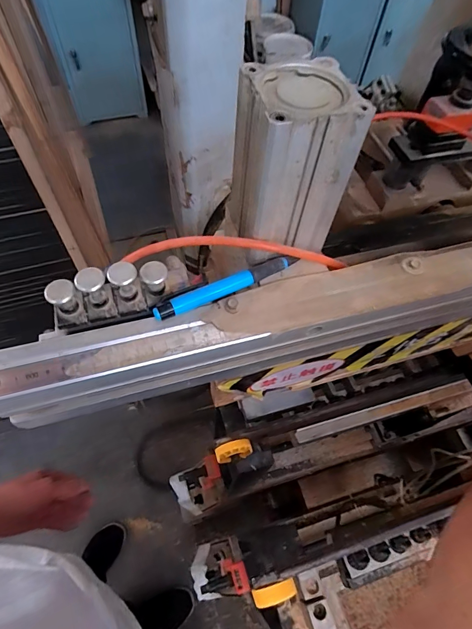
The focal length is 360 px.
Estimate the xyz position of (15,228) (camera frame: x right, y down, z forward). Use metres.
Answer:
(-0.348, -0.136, 0.576)

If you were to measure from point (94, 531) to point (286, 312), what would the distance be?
137.7 cm

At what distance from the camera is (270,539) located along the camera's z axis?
19.48 inches

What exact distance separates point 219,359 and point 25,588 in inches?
10.07

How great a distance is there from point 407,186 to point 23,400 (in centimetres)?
64.2

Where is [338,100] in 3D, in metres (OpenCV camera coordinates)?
(0.060, -0.125, 0.213)

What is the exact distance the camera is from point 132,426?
4.767 ft

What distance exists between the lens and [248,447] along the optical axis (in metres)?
0.482

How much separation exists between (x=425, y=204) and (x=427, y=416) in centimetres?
39.6

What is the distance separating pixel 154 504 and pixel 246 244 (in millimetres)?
1341

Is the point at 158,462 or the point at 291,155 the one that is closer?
the point at 291,155

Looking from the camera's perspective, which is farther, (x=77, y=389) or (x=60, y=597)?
(x=60, y=597)

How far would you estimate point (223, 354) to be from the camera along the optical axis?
0.935 ft

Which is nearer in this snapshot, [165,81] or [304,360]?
[304,360]

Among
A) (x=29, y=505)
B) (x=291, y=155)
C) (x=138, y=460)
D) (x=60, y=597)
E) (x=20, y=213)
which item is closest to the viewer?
(x=291, y=155)

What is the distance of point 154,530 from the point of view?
4.235 feet

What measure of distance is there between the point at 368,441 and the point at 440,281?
2.473ft

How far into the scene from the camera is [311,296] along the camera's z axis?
284mm

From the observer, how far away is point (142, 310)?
26.8cm

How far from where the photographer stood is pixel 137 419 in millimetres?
1458

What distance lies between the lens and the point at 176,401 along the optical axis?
1.493m

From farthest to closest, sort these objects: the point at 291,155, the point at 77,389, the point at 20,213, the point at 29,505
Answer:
the point at 20,213 → the point at 29,505 → the point at 77,389 → the point at 291,155

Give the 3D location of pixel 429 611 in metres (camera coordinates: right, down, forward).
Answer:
(0.127, 0.194, 0.239)
